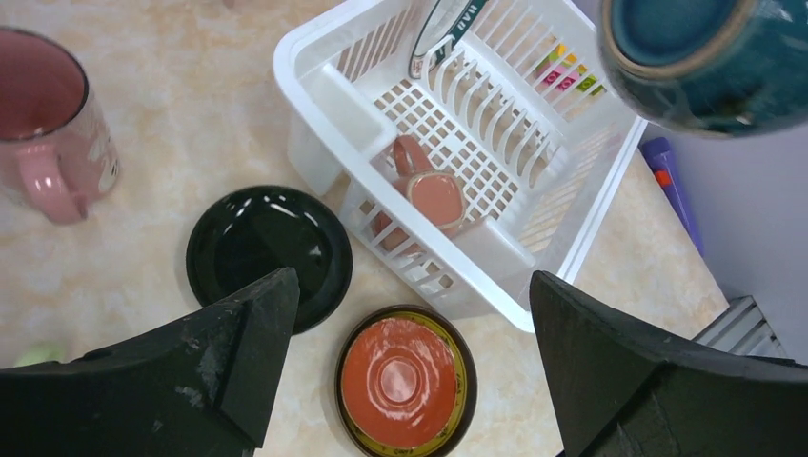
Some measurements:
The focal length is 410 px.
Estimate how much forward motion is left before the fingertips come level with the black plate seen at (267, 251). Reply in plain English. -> 16 centimetres from the fingertips.
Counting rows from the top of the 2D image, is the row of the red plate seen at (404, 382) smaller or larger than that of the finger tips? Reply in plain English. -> The row number is larger for the red plate seen at (404, 382).
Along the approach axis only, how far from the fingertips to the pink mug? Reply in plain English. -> The pink mug: 13 centimetres.
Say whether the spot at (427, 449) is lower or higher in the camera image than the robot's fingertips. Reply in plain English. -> The spot at (427, 449) is lower in the camera image.
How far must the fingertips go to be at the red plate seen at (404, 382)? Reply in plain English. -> It's 28 centimetres.
